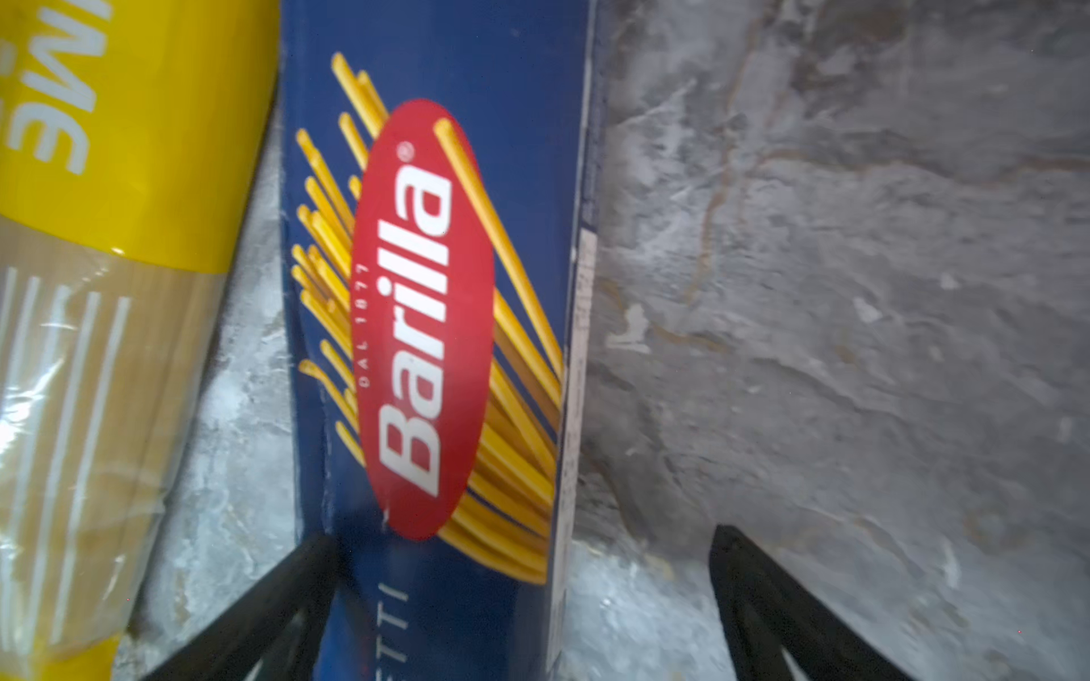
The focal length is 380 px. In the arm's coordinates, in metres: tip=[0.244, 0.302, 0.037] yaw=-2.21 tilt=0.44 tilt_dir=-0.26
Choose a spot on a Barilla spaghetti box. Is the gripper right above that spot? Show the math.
Barilla spaghetti box: at (444, 100)
Where the gripper would land: (514, 551)
Gap right in the image ≈ -0.010 m
Gap up in the image ≈ 0.094 m
Image right, in the arm's axes = (cos(yaw), sin(yaw)) = (cos(-2.21), sin(-2.21)) = (-0.597, -0.803)
Image up, in the arm's axes = (-sin(yaw), cos(yaw)) = (0.803, -0.597)
Move = gap right · image right + gap up · image up = -0.010 · (-0.597, -0.803) + 0.094 · (0.803, -0.597) = (0.081, -0.048) m
Target = tip + move = (0.244, 0.302) + (0.081, -0.048) = (0.325, 0.254) m
Length of the move = √(0.081² + (-0.048)²) = 0.094 m
Lined up (within 0.02 m)? 0.094 ≥ 0.02, so no
